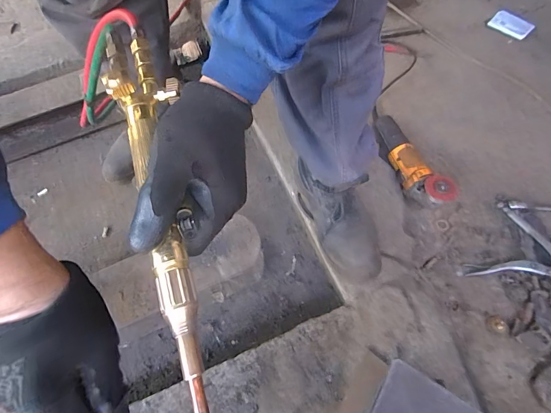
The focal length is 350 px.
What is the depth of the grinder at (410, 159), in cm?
78.1
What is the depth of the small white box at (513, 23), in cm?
103.0
